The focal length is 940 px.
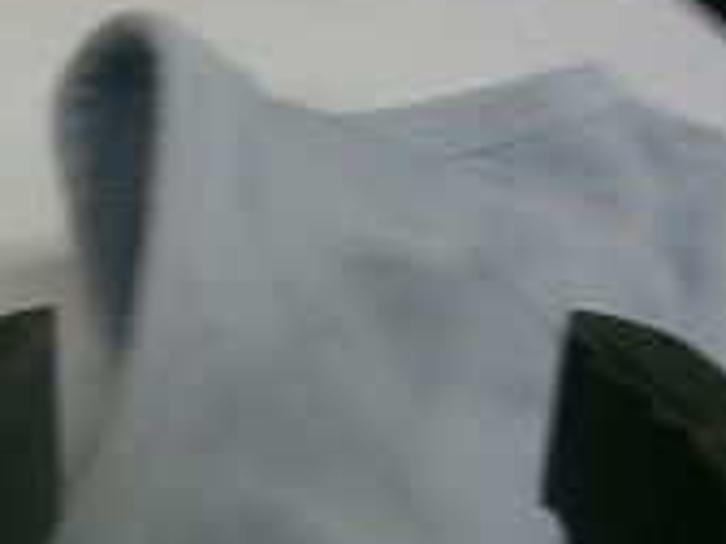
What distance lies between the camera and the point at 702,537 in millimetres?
80

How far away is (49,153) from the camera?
26.9cm

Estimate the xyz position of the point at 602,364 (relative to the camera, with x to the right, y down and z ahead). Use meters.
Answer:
(0.023, 0.009, 0.097)

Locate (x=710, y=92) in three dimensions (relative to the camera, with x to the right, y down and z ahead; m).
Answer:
(0.147, -0.076, 0.439)

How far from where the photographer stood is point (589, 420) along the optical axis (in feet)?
0.322

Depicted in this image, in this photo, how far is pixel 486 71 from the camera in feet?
1.270

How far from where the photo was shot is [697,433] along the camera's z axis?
0.083 m

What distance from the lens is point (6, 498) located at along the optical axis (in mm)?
77

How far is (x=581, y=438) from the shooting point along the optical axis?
0.100 metres

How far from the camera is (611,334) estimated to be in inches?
4.01

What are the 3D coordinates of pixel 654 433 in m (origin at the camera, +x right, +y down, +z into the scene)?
(0.025, 0.015, 0.087)

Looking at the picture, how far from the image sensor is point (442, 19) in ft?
1.332
